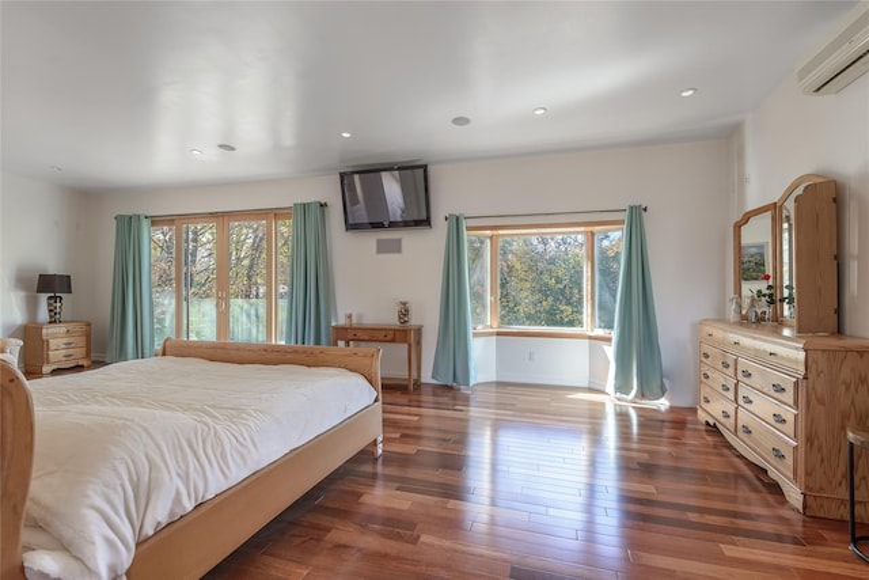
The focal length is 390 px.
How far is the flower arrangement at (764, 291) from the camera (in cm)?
306.1
